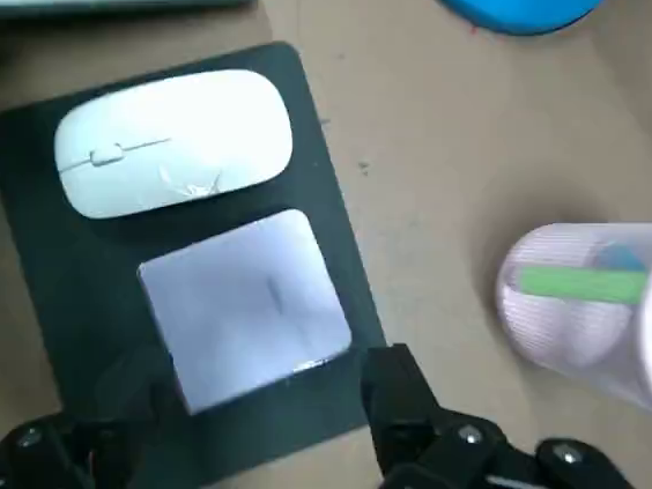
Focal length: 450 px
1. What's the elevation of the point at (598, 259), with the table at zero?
0.057 metres
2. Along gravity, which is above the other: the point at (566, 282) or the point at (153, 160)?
The point at (566, 282)
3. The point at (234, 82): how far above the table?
0.023 metres
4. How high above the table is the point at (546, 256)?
0.027 metres
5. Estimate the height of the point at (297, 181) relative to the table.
0.000 metres
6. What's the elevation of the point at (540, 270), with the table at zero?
0.029 metres
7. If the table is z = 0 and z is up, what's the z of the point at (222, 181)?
0.025 metres
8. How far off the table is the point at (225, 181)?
0.025 metres
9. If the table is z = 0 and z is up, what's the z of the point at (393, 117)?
0.000 metres
